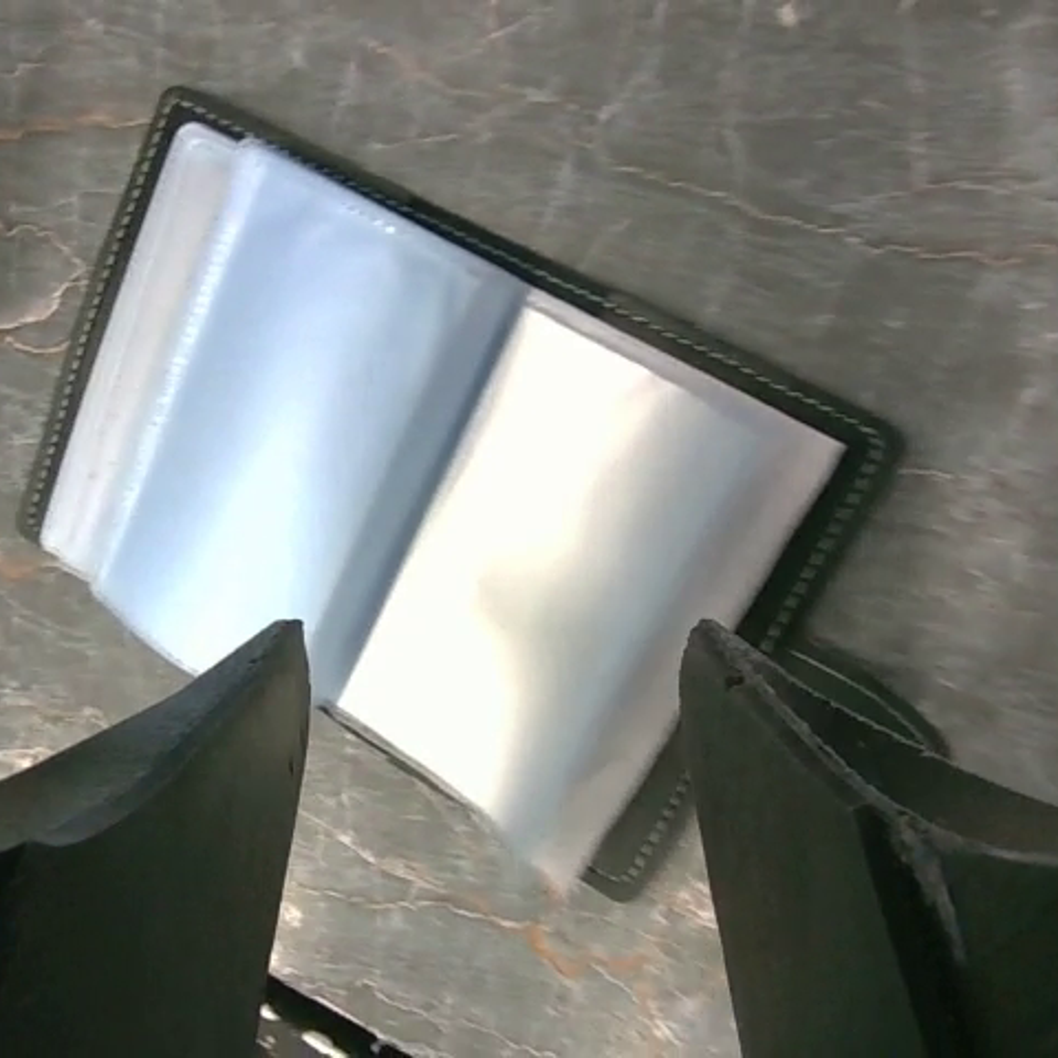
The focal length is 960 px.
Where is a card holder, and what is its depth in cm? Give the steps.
Position in the image: (395, 441)
Edge pixels: (321, 695), (539, 259)
Span in pixels = √((539 - 321)² + (695 - 259)²) = 487 px
True span ≈ 9.7 cm
Depth = focal length × true span / span in pixels = 960 × 9.7 / 487 = 19.1 cm
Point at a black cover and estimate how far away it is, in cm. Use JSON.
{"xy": [642, 836], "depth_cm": 18.9}
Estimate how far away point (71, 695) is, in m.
0.225
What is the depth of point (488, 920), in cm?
20.3
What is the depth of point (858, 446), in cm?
16.7
